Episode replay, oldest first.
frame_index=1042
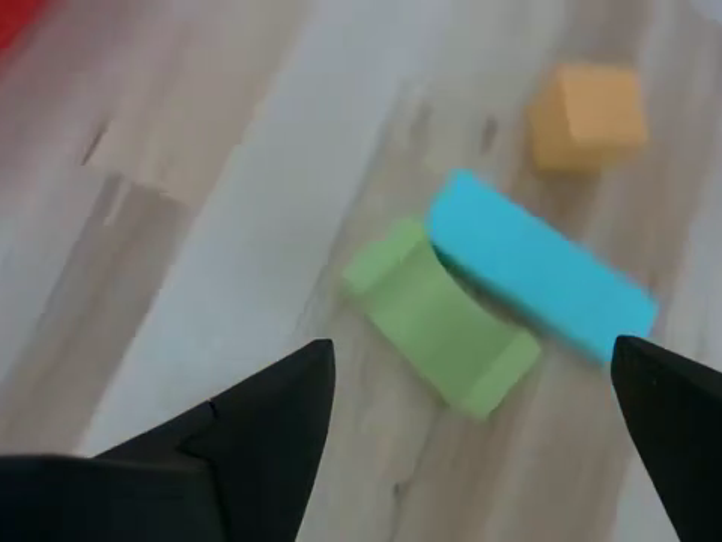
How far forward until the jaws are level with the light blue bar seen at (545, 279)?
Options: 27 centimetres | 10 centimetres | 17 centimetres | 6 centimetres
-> 6 centimetres
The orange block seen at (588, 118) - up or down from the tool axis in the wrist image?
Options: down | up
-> up
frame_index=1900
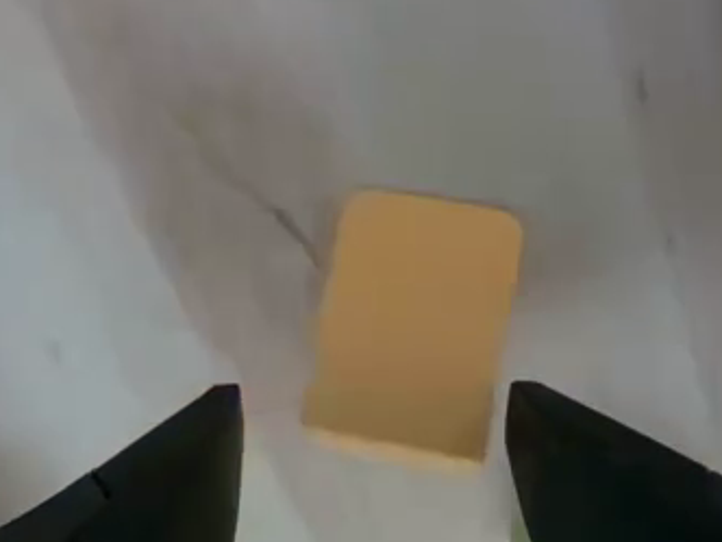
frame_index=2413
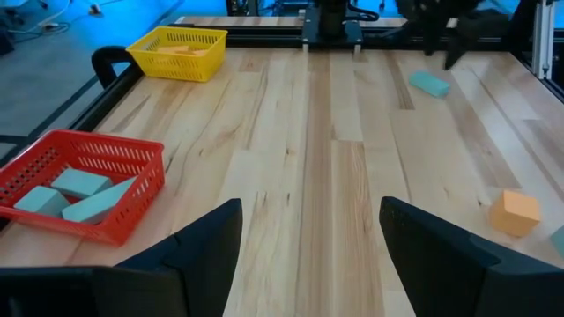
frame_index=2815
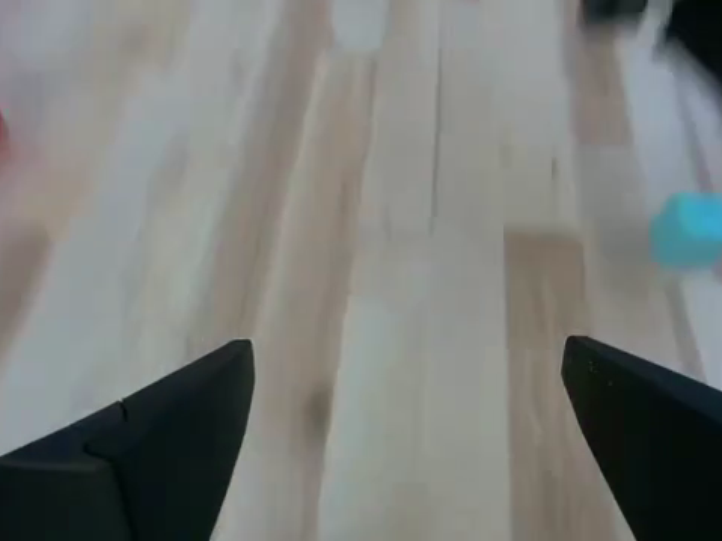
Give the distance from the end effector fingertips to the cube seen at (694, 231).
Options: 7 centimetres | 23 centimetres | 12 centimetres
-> 23 centimetres
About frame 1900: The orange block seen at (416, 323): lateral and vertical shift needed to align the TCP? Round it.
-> right: 1 centimetre and up: 1 centimetre
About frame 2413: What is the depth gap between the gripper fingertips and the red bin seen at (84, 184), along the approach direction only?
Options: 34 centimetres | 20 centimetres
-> 20 centimetres
